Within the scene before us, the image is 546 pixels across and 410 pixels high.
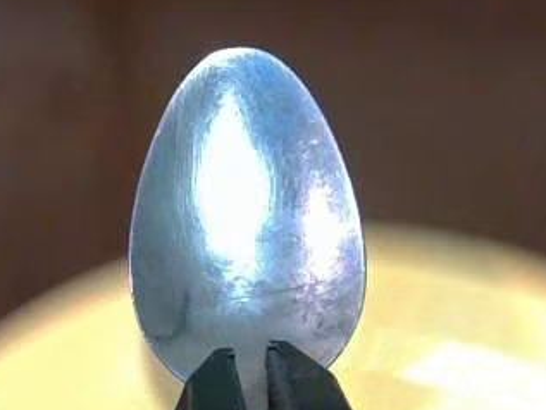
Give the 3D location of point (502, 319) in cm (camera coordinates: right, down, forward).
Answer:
(4.9, 2.5, 15.6)

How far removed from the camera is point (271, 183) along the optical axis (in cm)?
12.2

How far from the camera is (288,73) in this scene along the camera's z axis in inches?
4.76

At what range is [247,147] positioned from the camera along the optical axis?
0.121m

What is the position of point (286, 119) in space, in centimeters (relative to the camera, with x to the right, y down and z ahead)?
(0.2, -1.4, 11.9)

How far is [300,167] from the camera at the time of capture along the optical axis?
12.0cm

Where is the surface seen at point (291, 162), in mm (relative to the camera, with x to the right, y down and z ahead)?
(3, -7, 120)

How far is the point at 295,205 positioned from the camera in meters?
0.122

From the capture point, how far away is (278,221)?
0.123 m

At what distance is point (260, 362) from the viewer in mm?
118

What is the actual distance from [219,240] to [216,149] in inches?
0.63

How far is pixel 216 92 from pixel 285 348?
0.044 meters

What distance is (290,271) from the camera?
123 millimetres

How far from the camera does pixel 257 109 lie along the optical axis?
11.8 cm
